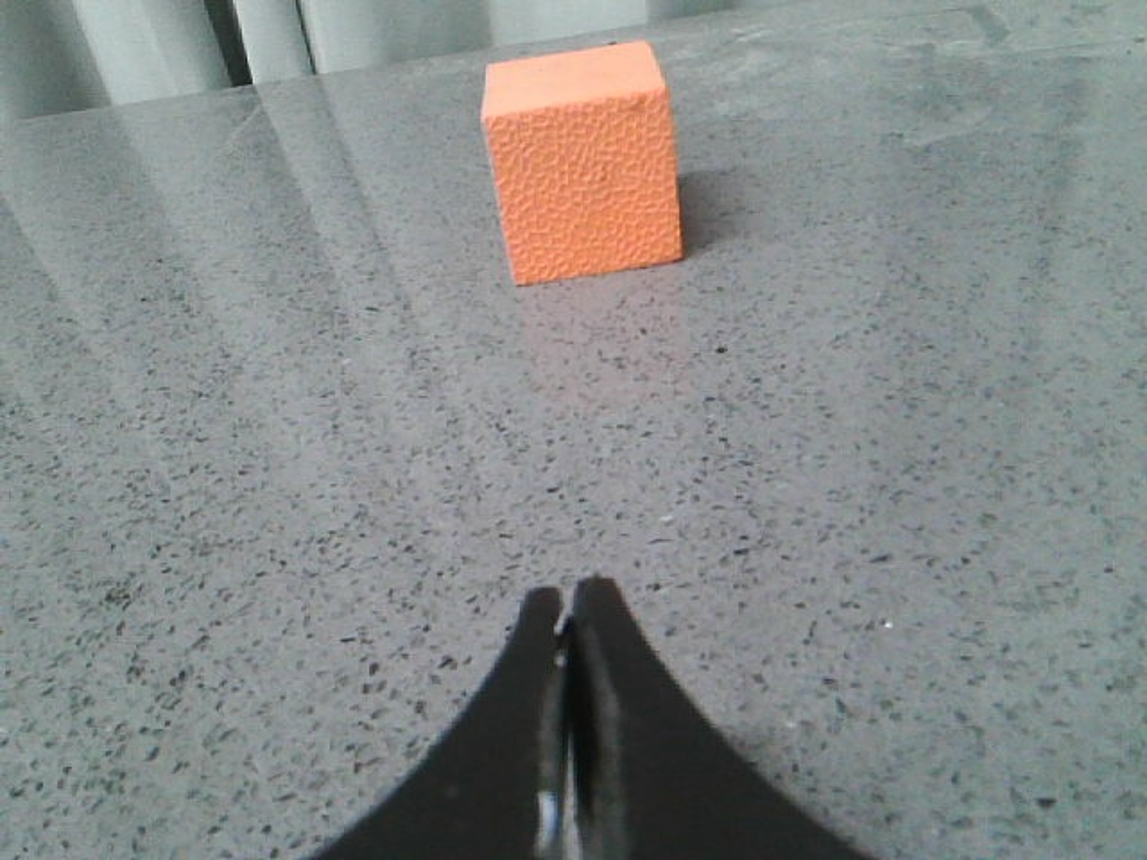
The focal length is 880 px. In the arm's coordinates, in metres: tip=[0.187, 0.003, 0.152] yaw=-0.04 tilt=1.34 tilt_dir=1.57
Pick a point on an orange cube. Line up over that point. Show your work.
Orange cube: pixel (583, 162)
Going straight down, the gripper lands at: (634, 848)
Gap right in the image ≈ 0.001 m
Gap up in the image ≈ 0.203 m
Image right, in the arm's axes = (cos(yaw), sin(yaw)) = (cos(-0.04), sin(-0.04)) = (0.999, -0.040)
Image up, in the arm's axes = (-sin(yaw), cos(yaw)) = (0.040, 0.999)
Move = gap right * image right + gap up * image up = 0.001 * (0.999, -0.040) + 0.203 * (0.040, 0.999) = (0.009, 0.203) m
Goal = tip + move = (0.187, 0.003) + (0.009, 0.203) = (0.196, 0.206) m
Length of the move = sqrt(0.009^2 + 0.203^2) = 0.203 m
Lined up before the move (within 0.02 m)? 0.203 >= 0.02, so no
